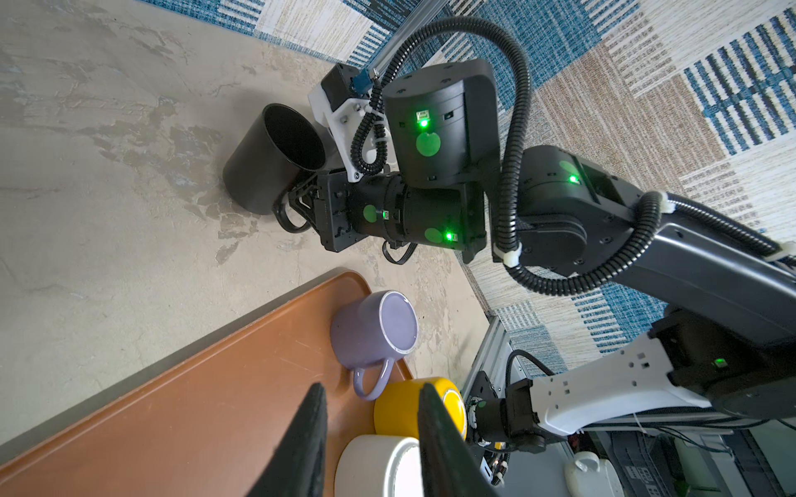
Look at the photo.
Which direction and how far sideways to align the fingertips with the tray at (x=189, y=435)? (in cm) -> About 16 cm to the left.
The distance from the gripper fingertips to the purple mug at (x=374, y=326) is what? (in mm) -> Looks like 236 mm.
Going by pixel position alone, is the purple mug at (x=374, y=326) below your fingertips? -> No.
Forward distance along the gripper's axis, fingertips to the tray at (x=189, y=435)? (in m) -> About 0.08 m, forward only.
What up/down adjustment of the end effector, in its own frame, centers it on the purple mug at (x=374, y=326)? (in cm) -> It's 14 cm down.
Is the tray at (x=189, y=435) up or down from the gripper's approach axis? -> You'd move down.
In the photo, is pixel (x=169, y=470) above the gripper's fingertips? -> No.
